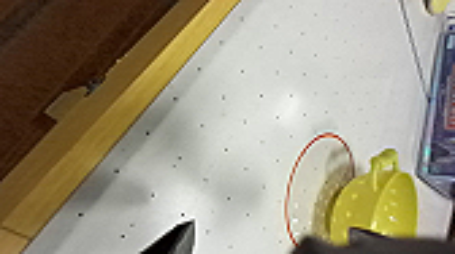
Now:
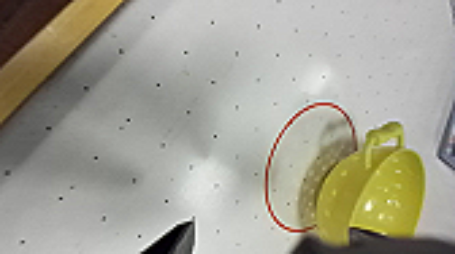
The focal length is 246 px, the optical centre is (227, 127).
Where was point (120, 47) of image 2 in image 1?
[174, 95]
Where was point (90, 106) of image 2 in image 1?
[150, 149]
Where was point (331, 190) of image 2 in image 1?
[345, 212]
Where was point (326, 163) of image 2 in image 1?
[332, 187]
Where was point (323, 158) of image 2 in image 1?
[330, 182]
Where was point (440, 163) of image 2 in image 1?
[419, 182]
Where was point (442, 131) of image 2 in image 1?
[417, 152]
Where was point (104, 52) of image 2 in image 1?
[162, 101]
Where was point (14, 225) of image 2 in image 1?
out of view
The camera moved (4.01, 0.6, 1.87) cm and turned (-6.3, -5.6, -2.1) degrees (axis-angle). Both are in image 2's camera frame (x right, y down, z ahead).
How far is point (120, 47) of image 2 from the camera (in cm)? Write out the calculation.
Match in image 1: (174, 95)
Lens distortion: small
With the camera's turn undone = (174, 95) rotated by (6.3, 5.6, 2.1) degrees = (200, 66)
Shift in x = 200 - 120 = 80 px
Pixels from centre = 200 - 227 = -27 px
Depth = (focal length * move right - pixels from centre * move ahead) / shift = (246 * 4.01 - (-27) * 1.87) / 80 = (986.46 - (-50.49)) / 80 = 1036.95 / 80 = 13.0 cm
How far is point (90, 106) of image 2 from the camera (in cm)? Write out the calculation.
Match in image 1: (150, 149)
Lens distortion: small
With the camera's turn undone = (150, 149) rotated by (6.3, 5.6, 2.1) degrees = (176, 119)
Shift in x = 176 - 90 = 86 px
Pixels from centre = 176 - 227 = -51 px
Depth = (focal length * move right - pixels from centre * move ahead) / shift = (246 * 4.01 - (-51) * 1.87) / 86 = (986.46 - (-95.37)) / 86 = 1081.83 / 86 = 12.6 cm
